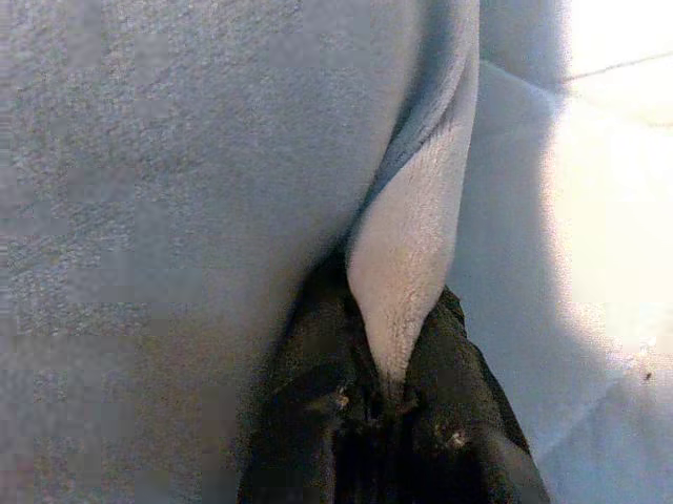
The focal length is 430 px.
pixel (x=341, y=70) z-depth (mm): 63
viewer distance to pixel (x=346, y=286) (mm): 71
estimated 3D distance, pixel (x=308, y=171) to pixel (x=182, y=327) (mm): 30
straight-line distance pixel (x=128, y=64) to pixel (x=176, y=442) (mm): 55
pixel (x=197, y=308) depth from viewpoint (mm): 62
sensor-to-pixel (x=128, y=64) distance (mm): 55
